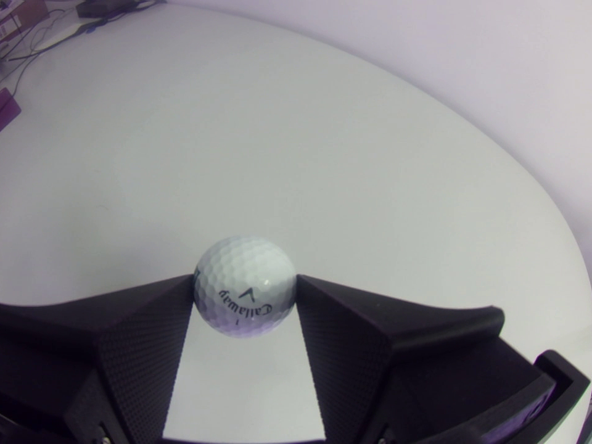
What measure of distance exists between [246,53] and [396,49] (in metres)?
0.310

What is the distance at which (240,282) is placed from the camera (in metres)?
0.119

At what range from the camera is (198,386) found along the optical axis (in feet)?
0.724

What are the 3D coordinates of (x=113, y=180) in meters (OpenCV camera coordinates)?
(-0.234, -0.053, 0.308)

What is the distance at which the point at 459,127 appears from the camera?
472mm

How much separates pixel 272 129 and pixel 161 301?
33.7cm

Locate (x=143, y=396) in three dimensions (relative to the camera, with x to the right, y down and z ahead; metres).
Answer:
(-0.044, 0.055, 0.066)

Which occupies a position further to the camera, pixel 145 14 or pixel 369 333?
pixel 145 14

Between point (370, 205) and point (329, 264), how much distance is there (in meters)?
0.098

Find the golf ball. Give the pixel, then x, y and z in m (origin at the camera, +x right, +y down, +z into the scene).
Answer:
[245, 290], at (-0.021, 0.030, 0.119)

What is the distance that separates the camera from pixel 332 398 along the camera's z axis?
85 mm

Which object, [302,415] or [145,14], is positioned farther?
[145,14]

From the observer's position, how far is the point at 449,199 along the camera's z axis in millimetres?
375

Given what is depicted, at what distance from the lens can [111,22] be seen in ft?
1.806

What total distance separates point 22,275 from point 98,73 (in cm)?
43.5

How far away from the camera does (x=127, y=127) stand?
353mm

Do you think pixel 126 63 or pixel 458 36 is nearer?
pixel 458 36

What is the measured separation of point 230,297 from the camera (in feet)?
0.388
